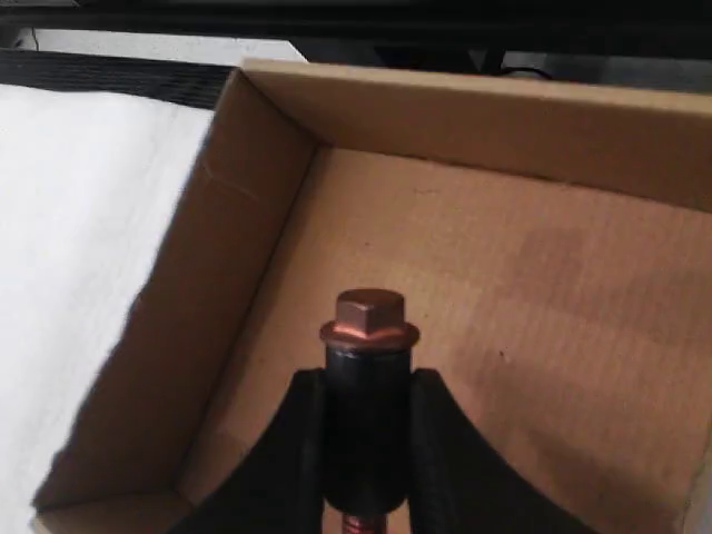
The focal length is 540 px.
Based on this photo, what's the distance between the black sleeve seen at x=367, y=406 and the bolt seen at x=369, y=320, in inches? Tell me briefly. -> 0.6 inches
Along the viewing direction, how far away is the black sleeve seen at x=367, y=406, in inches? Answer in a sentence. -> It's roughly 4.1 inches from the lens.
Is the distance from the camera to point x=563, y=481 smaller than the distance from the camera to point x=462, y=501? -> Nope
Camera-to-point x=230, y=304 range, in inches? Answer in a sentence. -> I'd estimate 7.9 inches.
Point x=298, y=200 vs the bolt seen at x=369, y=320, which is nearer the lens? Answer in a sentence. -> That's the bolt seen at x=369, y=320.
What's the spatial distance between point x=563, y=481 and point x=298, y=200, in inches? Answer in a sentence. -> My estimate is 5.0 inches.
Point x=58, y=126 vs point x=329, y=128: is the first one nearer the camera? -> Nope
What's the spatial distance between point x=58, y=126 and point x=329, y=128, in inches? Answer in a sentence. -> It's about 7.6 inches.
